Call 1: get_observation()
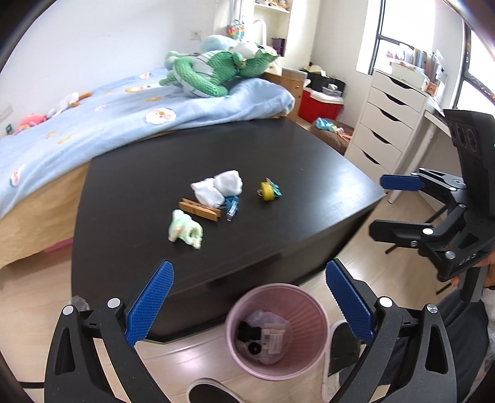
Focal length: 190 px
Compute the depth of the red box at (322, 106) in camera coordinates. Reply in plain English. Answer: The range from the camera to the red box at (322, 106) is 139.9 cm.
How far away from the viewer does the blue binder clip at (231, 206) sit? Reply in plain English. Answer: The scene depth at the blue binder clip at (231, 206) is 25.5 cm.
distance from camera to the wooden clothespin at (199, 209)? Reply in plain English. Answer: The distance from the camera to the wooden clothespin at (199, 209) is 25.1 cm.
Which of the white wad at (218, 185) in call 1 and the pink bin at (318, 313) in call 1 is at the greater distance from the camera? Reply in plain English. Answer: Of the white wad at (218, 185) in call 1 and the pink bin at (318, 313) in call 1, the more remote from the camera is the pink bin.
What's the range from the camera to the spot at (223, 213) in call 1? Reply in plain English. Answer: The estimated depth of the spot at (223, 213) in call 1 from the camera is 26.7 cm.
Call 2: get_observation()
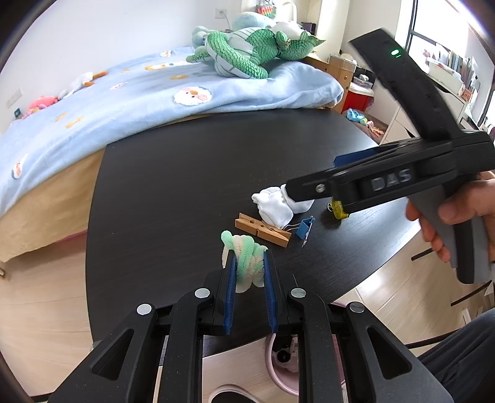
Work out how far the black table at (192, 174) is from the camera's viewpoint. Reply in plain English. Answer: The range from the camera to the black table at (192, 174) is 25.6 cm.
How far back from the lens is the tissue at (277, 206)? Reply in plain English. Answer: The distance between the lens and the tissue at (277, 206) is 19.5 cm.
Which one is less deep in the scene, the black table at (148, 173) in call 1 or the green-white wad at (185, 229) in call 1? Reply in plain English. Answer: Depth-wise, of the black table at (148, 173) in call 1 and the green-white wad at (185, 229) in call 1, the nearer is the green-white wad.
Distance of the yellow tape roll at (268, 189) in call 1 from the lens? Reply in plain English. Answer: Measured from the camera, the yellow tape roll at (268, 189) in call 1 is 28.0 cm away.
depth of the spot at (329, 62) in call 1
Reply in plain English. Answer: In camera coordinates, the spot at (329, 62) in call 1 has a depth of 131.7 cm.
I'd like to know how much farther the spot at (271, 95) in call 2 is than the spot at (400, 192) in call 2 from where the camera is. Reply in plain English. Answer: Relative to the camera, the spot at (271, 95) in call 2 is deeper than the spot at (400, 192) in call 2 by 31.1 cm.
